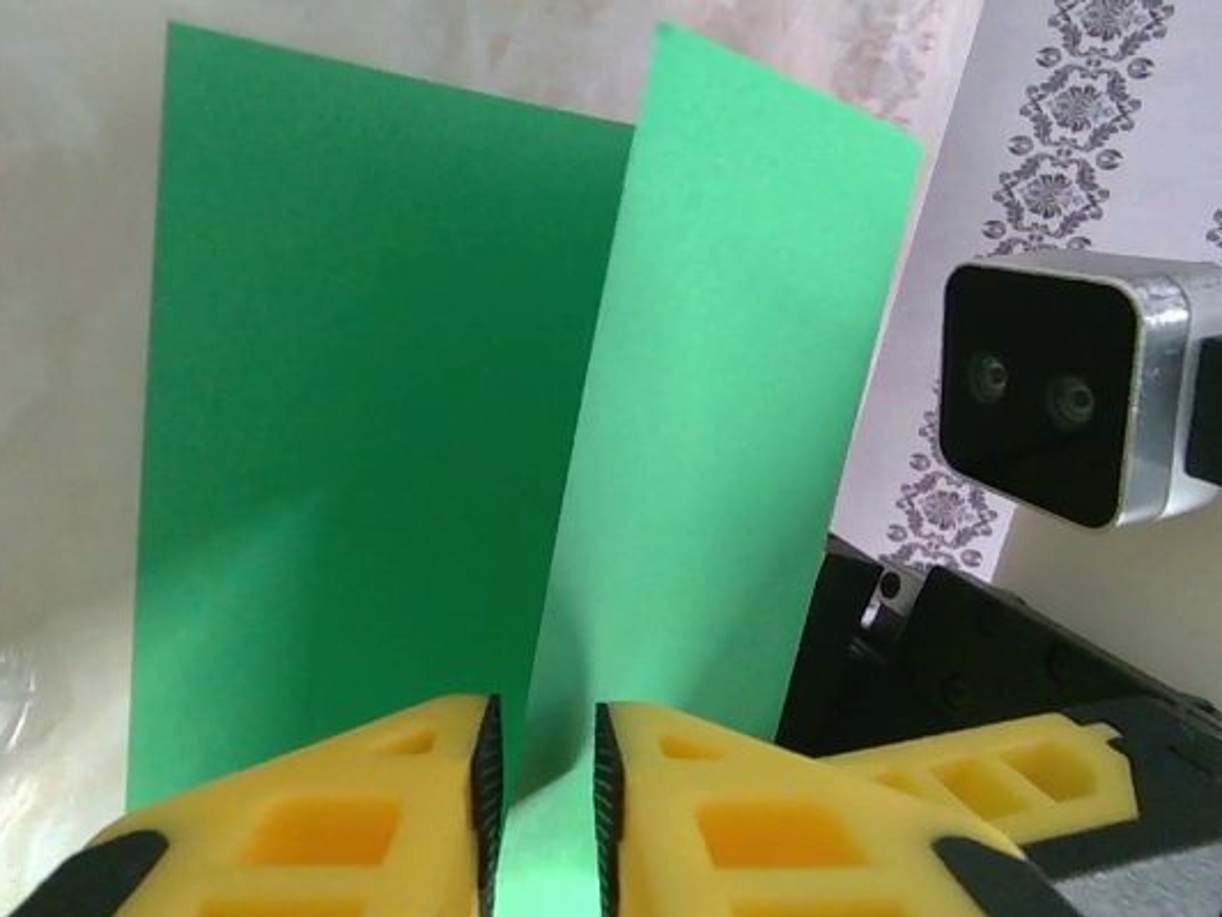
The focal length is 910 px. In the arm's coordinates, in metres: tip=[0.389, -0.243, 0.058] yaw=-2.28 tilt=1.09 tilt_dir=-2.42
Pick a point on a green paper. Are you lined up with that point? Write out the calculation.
Green paper: pixel (766, 382)
Spot straight below the gripper: (260, 608)
Offset right in the image ≈ 0.043 m
Offset up in the image ≈ 0.022 m
Image right, in the arm's axes = (cos(yaw), sin(yaw)) = (cos(-2.28), sin(-2.28)) = (-0.651, -0.759)
Image up, in the arm's axes = (-sin(yaw), cos(yaw)) = (0.759, -0.651)
Move = offset right × image right + offset up × image up = 0.043 × (-0.651, -0.759) + 0.022 × (0.759, -0.651) = (-0.011, -0.047) m
Target = tip + move = (0.389, -0.243) + (-0.011, -0.047) = (0.378, -0.290) m
Distance to move = √((-0.011)² + (-0.047)²) = 0.048 m
Lined up (within 0.02 m)? 0.048 ≥ 0.02, so no
